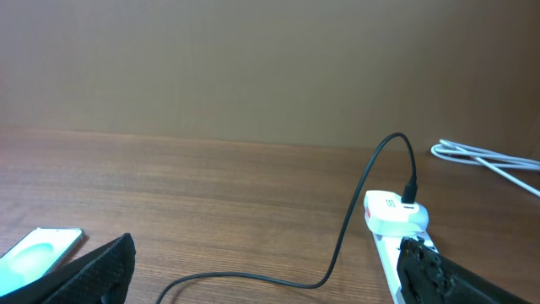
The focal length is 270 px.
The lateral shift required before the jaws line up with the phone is 27 cm left.
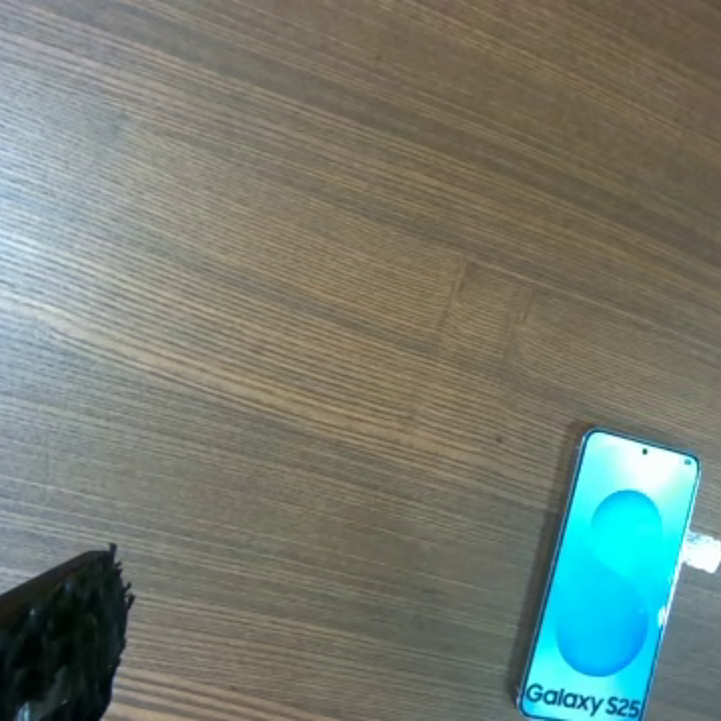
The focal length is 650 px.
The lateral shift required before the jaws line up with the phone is 9 cm right.
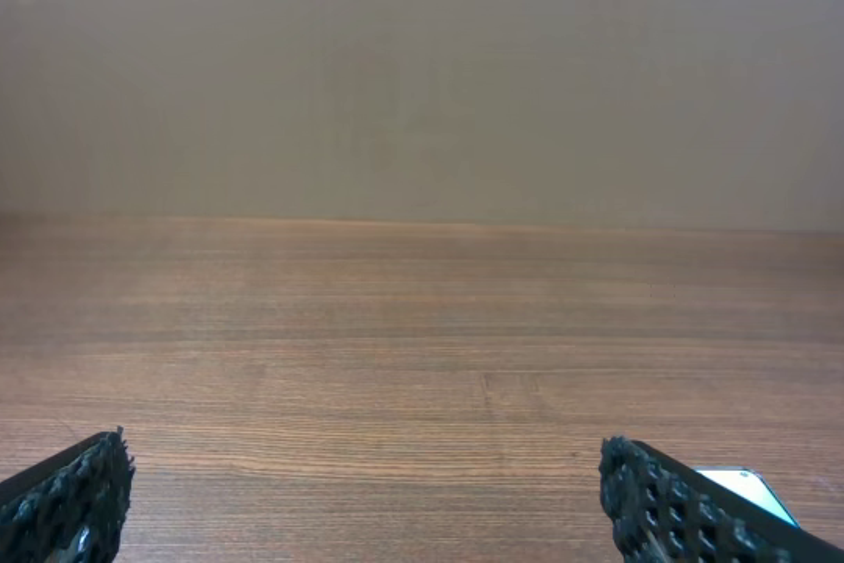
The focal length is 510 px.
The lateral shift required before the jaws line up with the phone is 22 cm right.
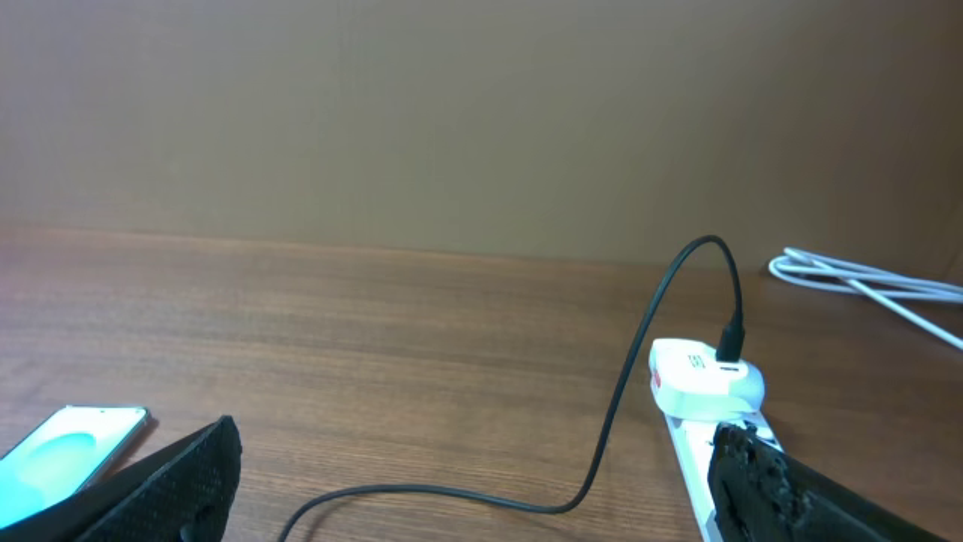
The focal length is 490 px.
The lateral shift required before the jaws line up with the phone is 27 cm left.
